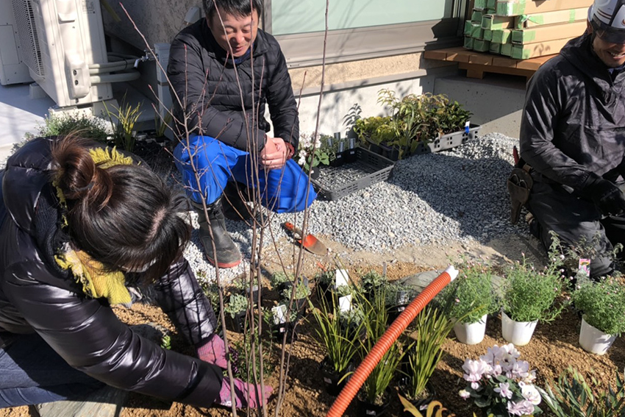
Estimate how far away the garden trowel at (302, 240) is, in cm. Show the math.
Opposite edges: (283, 225), (326, 253)
Physical span: about 31.8 cm
Span in pixels = sqrt((326 - 283)^2 + (253 - 225)^2) = 51 px
Focal length: about 570 px
Distance from the camera = focal length * physical span / span in pixels = 570 * 31.8 / 51 = 355.4 cm
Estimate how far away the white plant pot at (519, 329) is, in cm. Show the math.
Opposite edges: (500, 313), (537, 324)
Physical span: about 16.8 cm
Span in pixels = sqrt((537 - 500)^2 + (324 - 313)^2) = 39 px
Distance from the camera = focal length * physical span / span in pixels = 570 * 16.8 / 39 = 245.5 cm
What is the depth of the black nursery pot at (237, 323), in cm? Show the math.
Opposite edges: (241, 311), (241, 333)
Physical span: about 10.0 cm
Span in pixels = 333 - 311 = 22 px
Distance from the camera = focal length * physical span / span in pixels = 570 * 10.0 / 22 = 259.1 cm
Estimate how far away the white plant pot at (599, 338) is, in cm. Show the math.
Opposite edges: (581, 321), (614, 340)
Physical span: about 16.9 cm
Span in pixels = sqrt((614 - 581)^2 + (340 - 321)^2) = 38 px
Distance from the camera = focal length * physical span / span in pixels = 570 * 16.9 / 38 = 253.5 cm
